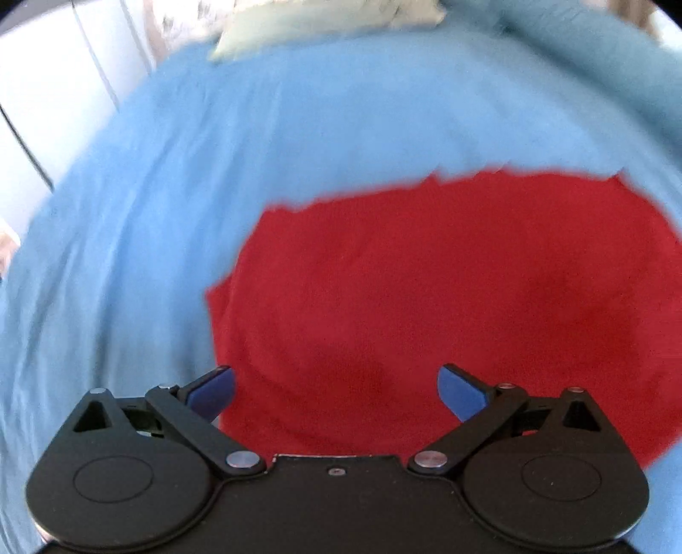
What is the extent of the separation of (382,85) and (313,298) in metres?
0.37

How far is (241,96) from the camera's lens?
1.450ft

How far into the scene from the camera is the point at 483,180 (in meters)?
0.26

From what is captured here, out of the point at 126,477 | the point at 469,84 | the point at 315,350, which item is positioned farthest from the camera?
the point at 469,84

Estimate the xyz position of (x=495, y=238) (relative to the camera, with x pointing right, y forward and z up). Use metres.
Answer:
(0.119, 0.217, 0.041)

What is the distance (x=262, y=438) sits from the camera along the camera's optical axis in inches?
6.48

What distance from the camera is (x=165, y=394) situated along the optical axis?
0.281 feet

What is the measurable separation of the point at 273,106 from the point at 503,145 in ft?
1.03

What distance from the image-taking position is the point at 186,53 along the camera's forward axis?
30.62 inches

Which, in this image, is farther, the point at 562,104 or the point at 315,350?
the point at 562,104

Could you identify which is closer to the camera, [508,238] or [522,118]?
[508,238]

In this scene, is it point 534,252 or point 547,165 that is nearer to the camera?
point 534,252

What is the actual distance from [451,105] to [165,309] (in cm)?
40.4

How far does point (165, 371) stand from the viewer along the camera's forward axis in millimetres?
195

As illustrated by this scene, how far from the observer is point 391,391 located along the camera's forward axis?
0.17m

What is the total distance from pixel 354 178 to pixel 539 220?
0.552ft

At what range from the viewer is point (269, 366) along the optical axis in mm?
188

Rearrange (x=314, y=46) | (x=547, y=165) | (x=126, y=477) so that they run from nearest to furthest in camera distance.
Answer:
(x=126, y=477), (x=547, y=165), (x=314, y=46)

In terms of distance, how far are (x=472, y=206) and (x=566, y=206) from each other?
3.86 inches

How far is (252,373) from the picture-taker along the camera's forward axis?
0.611ft

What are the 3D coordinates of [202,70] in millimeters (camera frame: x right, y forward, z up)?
(-346, 602, 561)

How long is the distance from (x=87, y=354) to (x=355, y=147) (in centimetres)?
32.8

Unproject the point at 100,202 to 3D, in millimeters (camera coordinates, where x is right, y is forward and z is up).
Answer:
(-328, 333, 124)
